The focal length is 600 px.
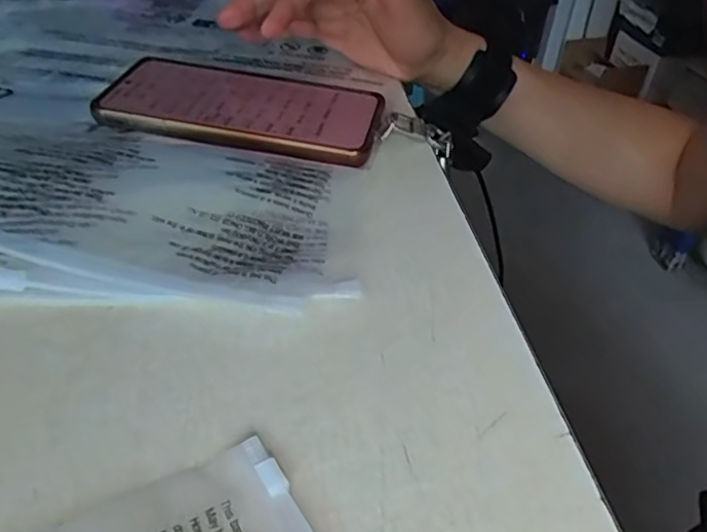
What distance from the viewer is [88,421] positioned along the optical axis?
0.689 ft

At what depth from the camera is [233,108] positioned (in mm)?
354

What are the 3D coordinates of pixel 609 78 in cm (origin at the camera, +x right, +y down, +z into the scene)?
(77.6, -56.9, 183.1)

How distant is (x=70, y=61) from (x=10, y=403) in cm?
28.3

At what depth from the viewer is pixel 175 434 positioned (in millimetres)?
207

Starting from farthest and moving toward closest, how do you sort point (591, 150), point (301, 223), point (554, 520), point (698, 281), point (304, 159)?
point (698, 281) → point (591, 150) → point (304, 159) → point (301, 223) → point (554, 520)

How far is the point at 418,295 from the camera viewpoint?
26.3cm

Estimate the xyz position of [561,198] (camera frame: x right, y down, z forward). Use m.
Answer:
(0.168, -0.054, 0.486)

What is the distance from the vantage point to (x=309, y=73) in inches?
16.79

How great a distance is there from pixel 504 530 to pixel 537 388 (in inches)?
2.35

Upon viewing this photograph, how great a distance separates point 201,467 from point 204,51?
13.33 inches

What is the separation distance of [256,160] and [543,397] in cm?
18.0

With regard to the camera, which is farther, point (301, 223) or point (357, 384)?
point (301, 223)

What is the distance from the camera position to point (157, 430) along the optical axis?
20.8cm

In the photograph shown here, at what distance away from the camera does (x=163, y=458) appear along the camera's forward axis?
0.200 m

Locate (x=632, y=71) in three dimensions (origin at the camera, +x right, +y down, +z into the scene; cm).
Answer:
(84.3, -58.7, 182.0)

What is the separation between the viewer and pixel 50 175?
28.1 centimetres

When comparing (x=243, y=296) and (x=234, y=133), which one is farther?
(x=234, y=133)

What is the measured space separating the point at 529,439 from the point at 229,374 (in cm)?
11.2

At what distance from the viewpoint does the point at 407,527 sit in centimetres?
18.6

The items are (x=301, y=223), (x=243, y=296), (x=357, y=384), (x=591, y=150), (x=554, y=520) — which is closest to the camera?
(x=554, y=520)

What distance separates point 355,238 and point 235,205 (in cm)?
5.8
